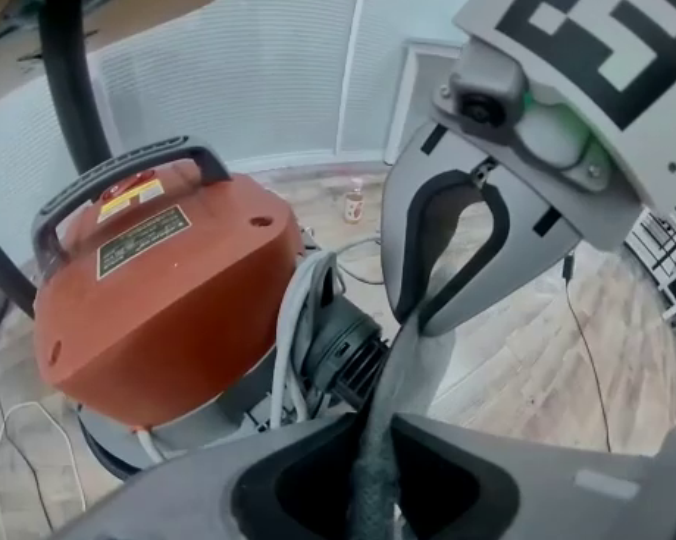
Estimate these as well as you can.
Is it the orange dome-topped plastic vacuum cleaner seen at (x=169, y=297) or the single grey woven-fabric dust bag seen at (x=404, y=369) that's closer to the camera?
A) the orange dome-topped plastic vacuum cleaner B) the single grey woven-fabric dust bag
A
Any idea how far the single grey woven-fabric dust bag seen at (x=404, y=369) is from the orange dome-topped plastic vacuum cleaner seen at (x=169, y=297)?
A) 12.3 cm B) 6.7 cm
A
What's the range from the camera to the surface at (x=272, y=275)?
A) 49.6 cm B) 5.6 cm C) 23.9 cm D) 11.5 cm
D
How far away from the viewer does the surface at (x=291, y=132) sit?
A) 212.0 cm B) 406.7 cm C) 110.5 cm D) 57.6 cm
C
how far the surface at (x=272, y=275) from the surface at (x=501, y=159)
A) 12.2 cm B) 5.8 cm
A
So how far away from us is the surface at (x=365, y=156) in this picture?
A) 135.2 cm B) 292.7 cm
A
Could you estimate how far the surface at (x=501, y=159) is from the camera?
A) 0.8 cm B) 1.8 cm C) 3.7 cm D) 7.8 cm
D
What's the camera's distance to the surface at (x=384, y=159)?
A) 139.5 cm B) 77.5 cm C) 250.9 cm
A
